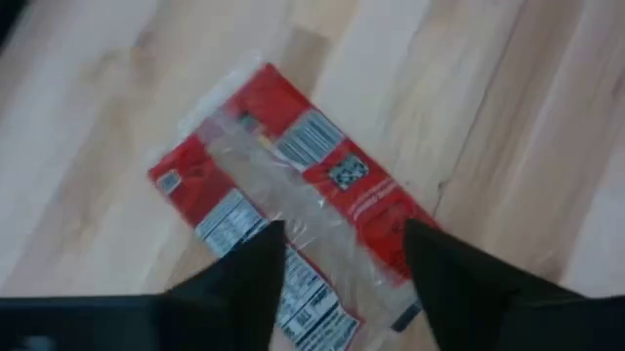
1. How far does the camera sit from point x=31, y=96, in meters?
0.220
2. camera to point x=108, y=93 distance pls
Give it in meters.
0.216
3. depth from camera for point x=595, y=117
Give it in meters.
0.189
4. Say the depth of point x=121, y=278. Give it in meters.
0.195
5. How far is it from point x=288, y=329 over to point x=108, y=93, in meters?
0.197
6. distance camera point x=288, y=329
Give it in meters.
0.182
